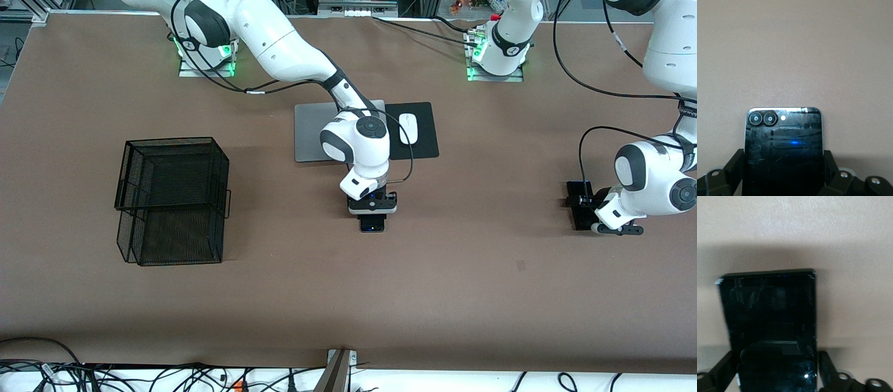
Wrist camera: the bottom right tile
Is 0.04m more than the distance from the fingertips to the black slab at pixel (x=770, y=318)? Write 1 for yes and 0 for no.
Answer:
0
